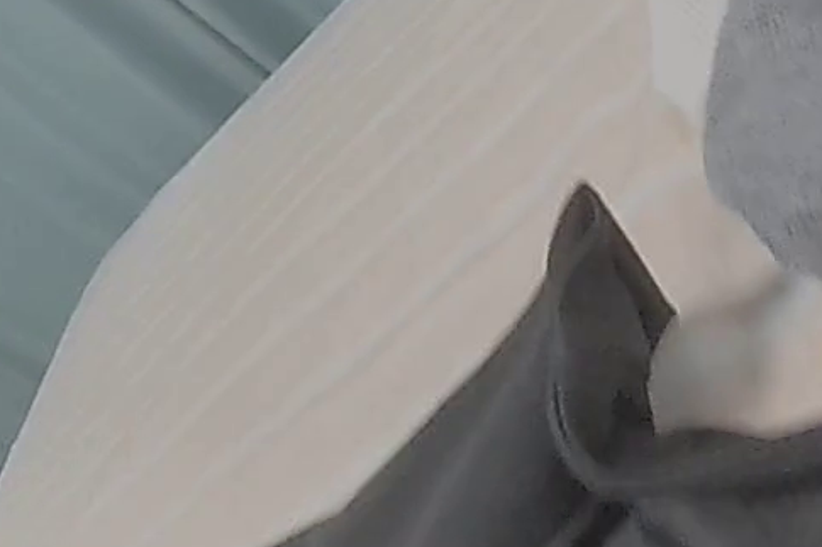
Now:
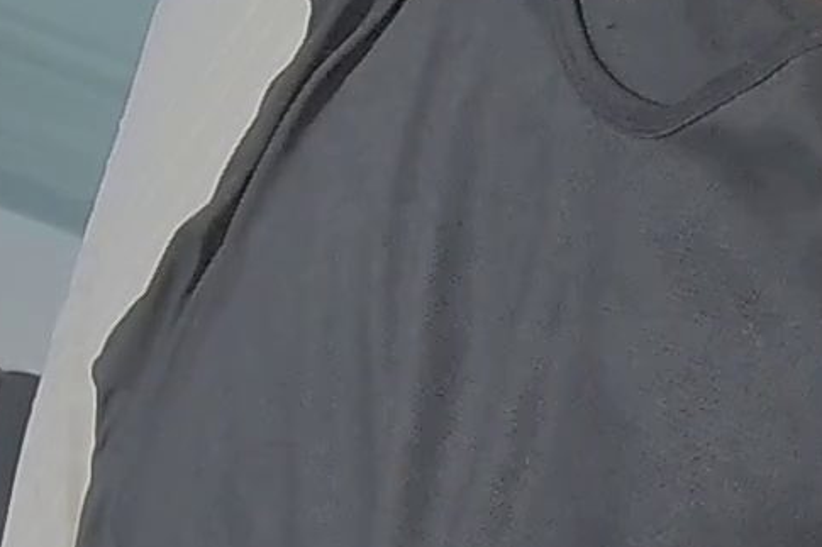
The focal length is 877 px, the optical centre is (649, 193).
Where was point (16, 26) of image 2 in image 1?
out of view
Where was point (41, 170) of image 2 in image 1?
out of view
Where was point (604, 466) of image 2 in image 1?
out of view
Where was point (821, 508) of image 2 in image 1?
out of view
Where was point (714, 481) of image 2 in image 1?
out of view
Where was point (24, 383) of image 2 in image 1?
out of view
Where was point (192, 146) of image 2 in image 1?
out of view
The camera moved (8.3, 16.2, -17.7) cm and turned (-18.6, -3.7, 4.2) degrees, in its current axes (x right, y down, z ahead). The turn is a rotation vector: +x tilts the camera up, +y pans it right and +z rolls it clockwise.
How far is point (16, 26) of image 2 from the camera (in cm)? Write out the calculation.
In image 1: out of view, so can't triangulate
Depth by eye ~ 180.0 cm
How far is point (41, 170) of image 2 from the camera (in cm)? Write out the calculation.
In image 1: out of view, so can't triangulate
Depth by eye ~ 216.6 cm
